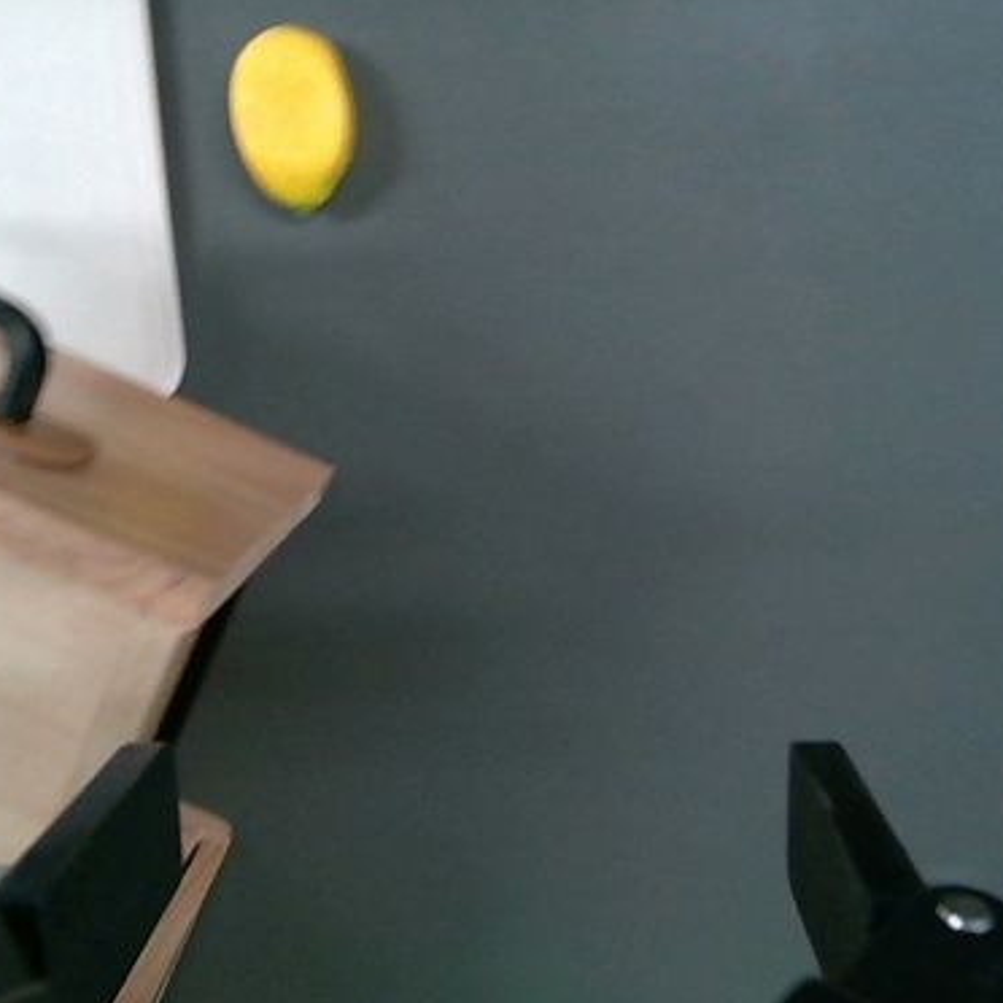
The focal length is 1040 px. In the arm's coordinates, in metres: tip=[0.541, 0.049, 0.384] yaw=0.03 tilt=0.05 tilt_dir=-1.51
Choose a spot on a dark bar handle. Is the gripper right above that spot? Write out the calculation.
Dark bar handle: pixel (25, 349)
Spot straight below the gripper: (521, 368)
Offset right in the picture ~ -0.129 m
Offset up in the picture ~ 0.047 m
Picture right, in the arm's axes = (cos(yaw), sin(yaw)) = (cos(0.03), sin(0.03)) = (1.000, 0.030)
Picture up, in the arm's axes = (-sin(yaw), cos(yaw)) = (-0.030, 1.000)
Move = offset right * picture right + offset up * picture up = -0.129 * (1.000, 0.030) + 0.047 * (-0.030, 1.000) = (-0.130, 0.043) m
Target = tip + move = (0.541, 0.049) + (-0.130, 0.043) = (0.411, 0.092) m
Length of the move = sqrt((-0.130)**2 + 0.043**2) = 0.137 m
Lined up (within 0.02 m)? 0.137 >= 0.02, so no
